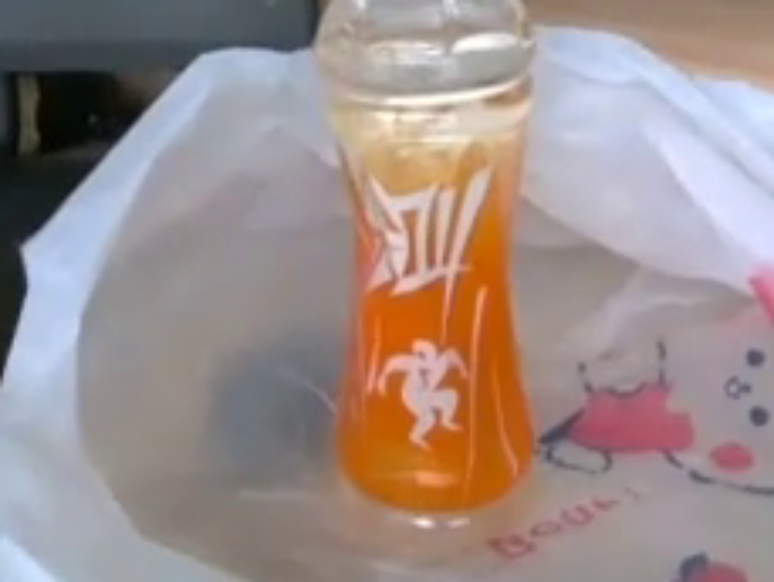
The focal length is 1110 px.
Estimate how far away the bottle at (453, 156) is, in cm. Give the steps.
Real size: about 5.1 cm
Edge pixels: (343, 158), (523, 156)
Apparent size = sqrt((523 - 343)^2 + (158 - 156)^2) = 180 px
Depth = focal length * real size / apparent size = 1110 * 5.1 / 180 = 31.4 cm
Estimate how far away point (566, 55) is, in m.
0.406
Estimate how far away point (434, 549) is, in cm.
36.7
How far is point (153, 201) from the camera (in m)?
0.325
